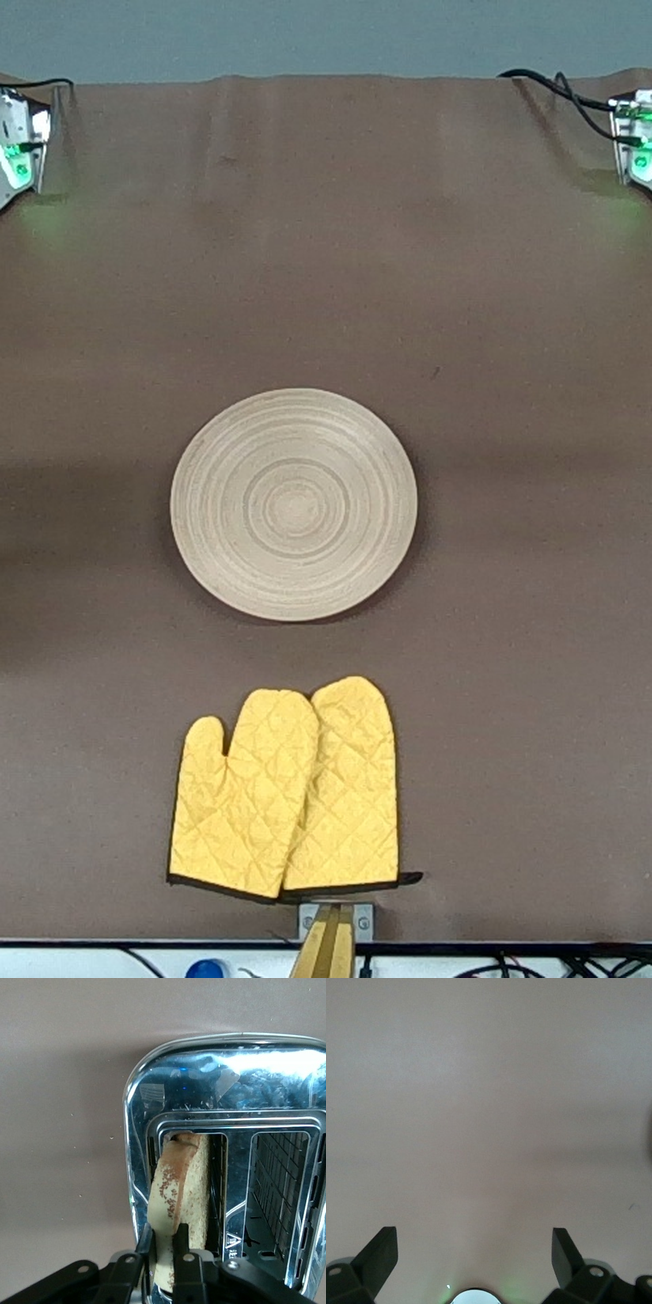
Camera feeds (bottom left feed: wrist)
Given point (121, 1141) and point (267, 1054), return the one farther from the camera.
point (121, 1141)
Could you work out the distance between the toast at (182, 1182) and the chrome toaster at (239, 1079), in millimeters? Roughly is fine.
67 mm
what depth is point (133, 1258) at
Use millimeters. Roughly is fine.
121 mm
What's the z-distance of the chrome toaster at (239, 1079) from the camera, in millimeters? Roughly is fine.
148 mm
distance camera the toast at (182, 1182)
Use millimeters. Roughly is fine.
146 mm
